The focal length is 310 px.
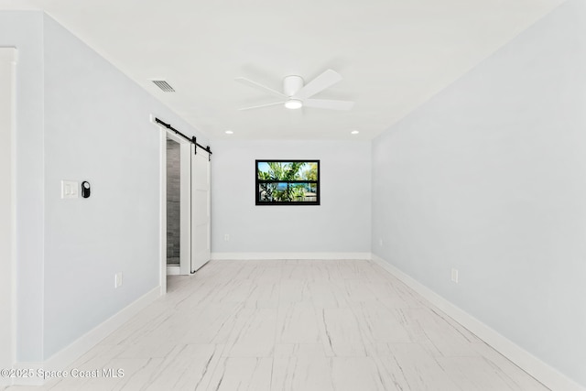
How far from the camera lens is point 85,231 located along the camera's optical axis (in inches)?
87.7

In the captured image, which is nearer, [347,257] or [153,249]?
[153,249]

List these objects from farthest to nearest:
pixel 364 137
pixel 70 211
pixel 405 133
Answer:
pixel 364 137 → pixel 405 133 → pixel 70 211

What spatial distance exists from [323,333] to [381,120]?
299 centimetres

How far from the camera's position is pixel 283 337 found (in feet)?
8.00

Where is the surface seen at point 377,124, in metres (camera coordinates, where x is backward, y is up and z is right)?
(-4.59, 1.04, 1.25)

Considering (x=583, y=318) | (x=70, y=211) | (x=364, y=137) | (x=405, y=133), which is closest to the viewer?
(x=583, y=318)

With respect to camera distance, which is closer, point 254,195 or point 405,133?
point 405,133

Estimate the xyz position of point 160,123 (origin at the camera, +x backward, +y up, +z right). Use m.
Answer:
(-3.42, 0.79, -1.45)

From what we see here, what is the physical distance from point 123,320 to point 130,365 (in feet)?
2.55

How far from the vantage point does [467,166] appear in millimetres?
2662

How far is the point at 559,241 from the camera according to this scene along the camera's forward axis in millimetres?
1758

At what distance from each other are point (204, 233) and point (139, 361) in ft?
10.6

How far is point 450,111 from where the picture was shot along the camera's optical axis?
2.95 meters

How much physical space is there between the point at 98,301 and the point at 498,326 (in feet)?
9.72

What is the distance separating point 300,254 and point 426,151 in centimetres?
306

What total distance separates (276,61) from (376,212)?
3.58 meters

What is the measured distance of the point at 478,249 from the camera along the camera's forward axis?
2496mm

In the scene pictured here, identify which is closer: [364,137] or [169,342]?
[169,342]

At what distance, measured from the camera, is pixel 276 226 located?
5738mm

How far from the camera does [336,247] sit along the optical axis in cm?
575

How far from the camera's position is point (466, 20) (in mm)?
1946

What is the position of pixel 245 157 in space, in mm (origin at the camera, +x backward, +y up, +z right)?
(-5727, 707, -867)
